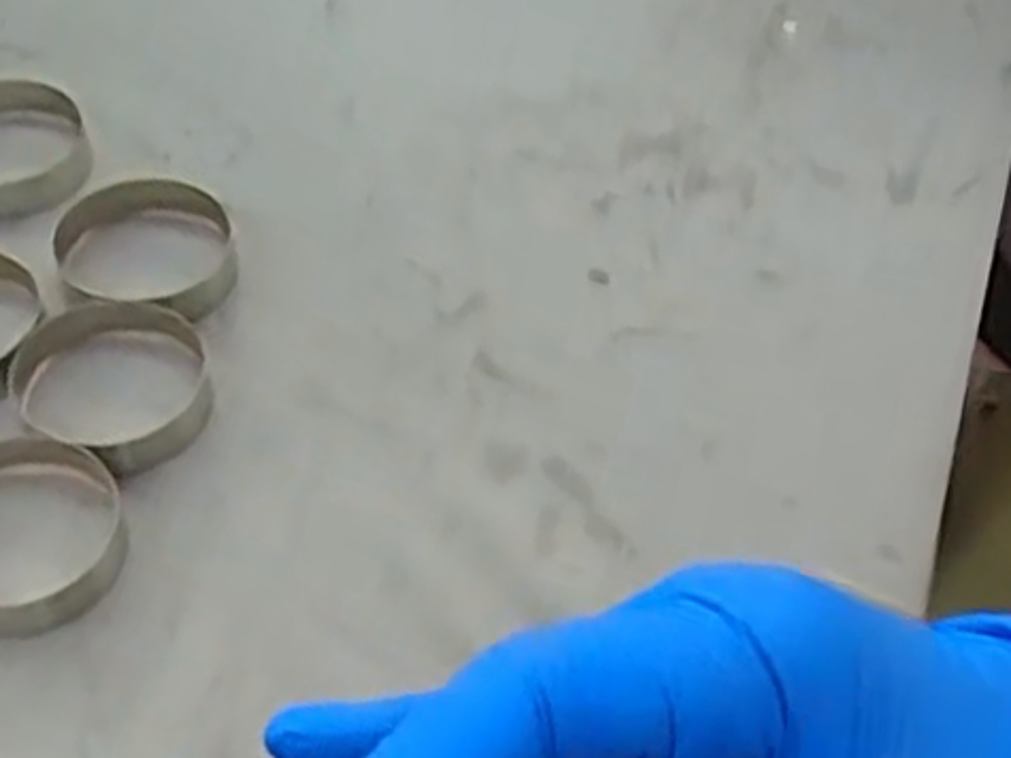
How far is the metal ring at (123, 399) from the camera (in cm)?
48.5
